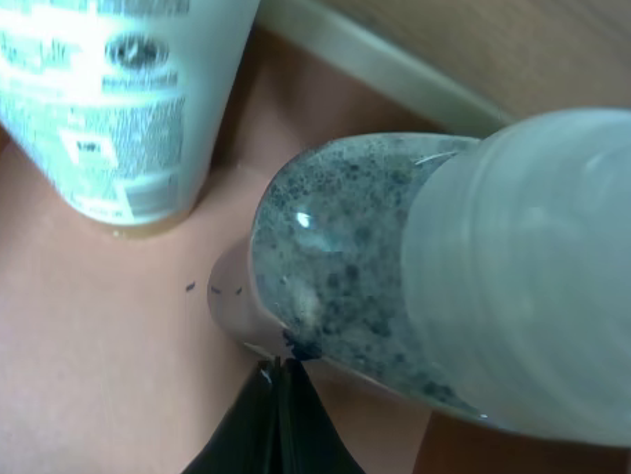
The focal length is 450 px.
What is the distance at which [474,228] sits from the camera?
65 millimetres

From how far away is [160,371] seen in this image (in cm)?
15.1

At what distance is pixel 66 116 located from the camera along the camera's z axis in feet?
0.234

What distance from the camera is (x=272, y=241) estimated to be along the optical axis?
0.087 metres

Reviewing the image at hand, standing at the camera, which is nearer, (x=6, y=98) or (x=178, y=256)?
(x=6, y=98)

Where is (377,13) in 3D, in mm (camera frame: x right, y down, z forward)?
(29, -105, 212)

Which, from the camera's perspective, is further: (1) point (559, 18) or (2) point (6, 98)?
(1) point (559, 18)

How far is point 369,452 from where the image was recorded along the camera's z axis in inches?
6.54

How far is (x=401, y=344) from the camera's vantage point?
0.074 m

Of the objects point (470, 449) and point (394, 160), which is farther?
point (470, 449)

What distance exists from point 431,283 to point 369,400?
11.4cm

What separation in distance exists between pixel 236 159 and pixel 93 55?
112 mm

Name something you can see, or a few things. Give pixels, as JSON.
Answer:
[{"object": "clear bottle", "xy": [416, 263]}]

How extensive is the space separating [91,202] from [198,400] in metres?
0.080

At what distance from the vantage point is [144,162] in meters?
0.090

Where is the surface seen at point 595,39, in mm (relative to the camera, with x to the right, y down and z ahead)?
(148, -105, 250)

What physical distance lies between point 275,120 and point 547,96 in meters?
0.160

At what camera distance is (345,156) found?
87mm
